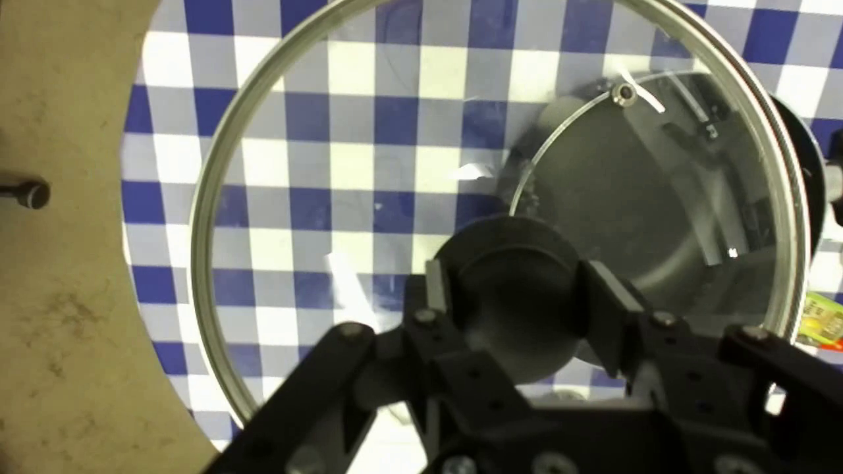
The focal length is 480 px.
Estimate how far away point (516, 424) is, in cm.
8.2
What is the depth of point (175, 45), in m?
0.423
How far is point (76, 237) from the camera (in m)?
1.258
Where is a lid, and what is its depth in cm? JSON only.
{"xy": [431, 114], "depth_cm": 44.4}
